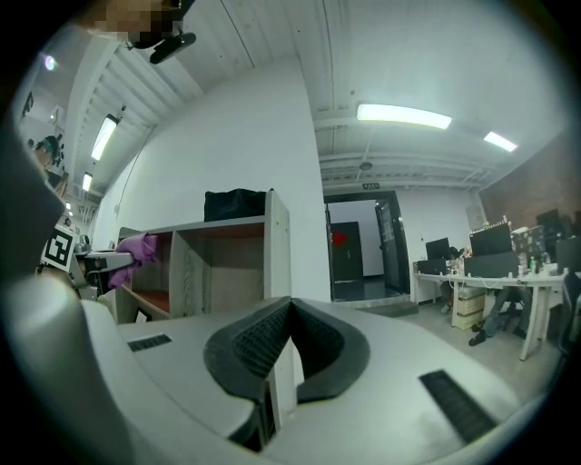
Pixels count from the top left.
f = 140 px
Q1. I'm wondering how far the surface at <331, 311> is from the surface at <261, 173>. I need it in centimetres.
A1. 42.7 cm

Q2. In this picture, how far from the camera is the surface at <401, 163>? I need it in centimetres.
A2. 196.3 cm

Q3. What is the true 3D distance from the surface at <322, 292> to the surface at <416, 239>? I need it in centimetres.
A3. 365.3 cm

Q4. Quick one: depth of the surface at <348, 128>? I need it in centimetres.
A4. 152.1 cm

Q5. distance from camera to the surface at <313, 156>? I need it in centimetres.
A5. 38.8 cm

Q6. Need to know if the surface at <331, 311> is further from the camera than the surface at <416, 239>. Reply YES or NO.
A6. NO

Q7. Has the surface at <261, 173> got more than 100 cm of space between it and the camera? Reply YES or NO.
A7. NO

